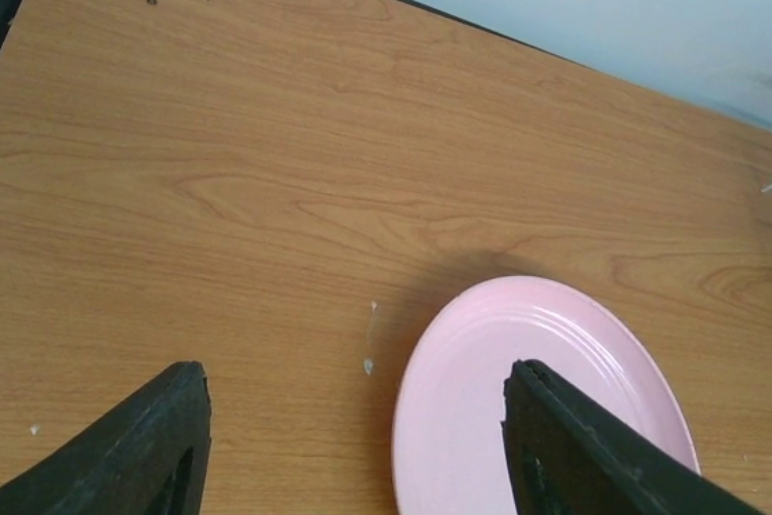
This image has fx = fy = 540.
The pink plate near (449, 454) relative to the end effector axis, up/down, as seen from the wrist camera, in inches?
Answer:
down: 6.8 in
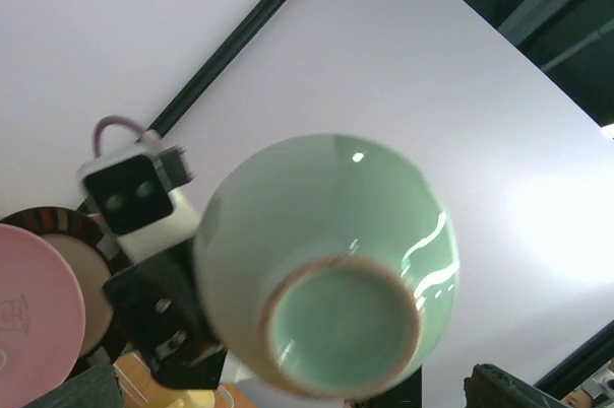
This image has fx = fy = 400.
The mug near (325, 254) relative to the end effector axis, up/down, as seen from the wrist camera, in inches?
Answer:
up: 0.7 in
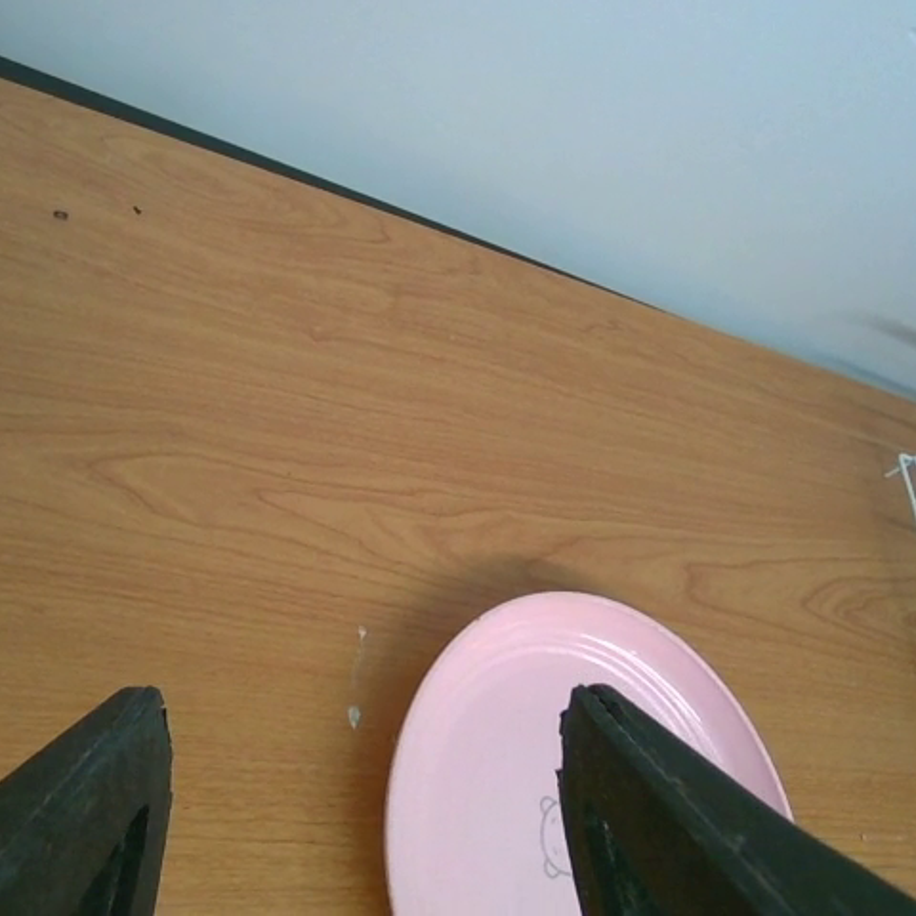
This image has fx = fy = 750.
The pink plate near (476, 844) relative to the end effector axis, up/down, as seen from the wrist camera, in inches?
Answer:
down: 7.3 in
